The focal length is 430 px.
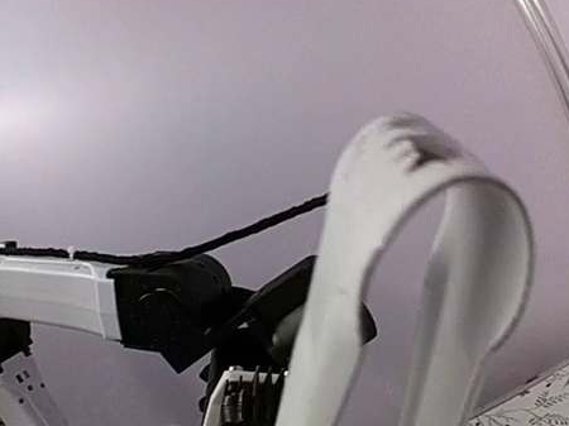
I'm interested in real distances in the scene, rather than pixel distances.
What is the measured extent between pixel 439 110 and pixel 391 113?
0.069m

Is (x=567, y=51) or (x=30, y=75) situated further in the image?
(x=30, y=75)

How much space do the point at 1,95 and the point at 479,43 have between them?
2.382 feet

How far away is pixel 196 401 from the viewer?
581mm

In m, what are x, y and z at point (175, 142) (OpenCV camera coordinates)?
(-0.147, -0.096, 0.563)

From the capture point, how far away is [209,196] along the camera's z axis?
22.26 inches

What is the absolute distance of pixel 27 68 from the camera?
1.844ft

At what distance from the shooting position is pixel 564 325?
558mm

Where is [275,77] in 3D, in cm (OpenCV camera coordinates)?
(-1.2, -18.0, 55.5)

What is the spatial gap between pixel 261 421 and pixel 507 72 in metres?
0.585

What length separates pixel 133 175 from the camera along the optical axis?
1.859 feet

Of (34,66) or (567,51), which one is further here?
(34,66)

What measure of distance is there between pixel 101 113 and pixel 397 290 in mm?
480

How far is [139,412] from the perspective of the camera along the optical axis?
1.920 feet

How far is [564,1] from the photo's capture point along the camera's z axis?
1.536 ft

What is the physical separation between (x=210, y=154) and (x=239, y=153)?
39 mm

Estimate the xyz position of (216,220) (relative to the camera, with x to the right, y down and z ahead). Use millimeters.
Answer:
(-89, 10, 567)

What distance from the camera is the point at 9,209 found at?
57.4cm

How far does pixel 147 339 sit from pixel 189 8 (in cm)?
46.8

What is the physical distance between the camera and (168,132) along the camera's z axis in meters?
0.563
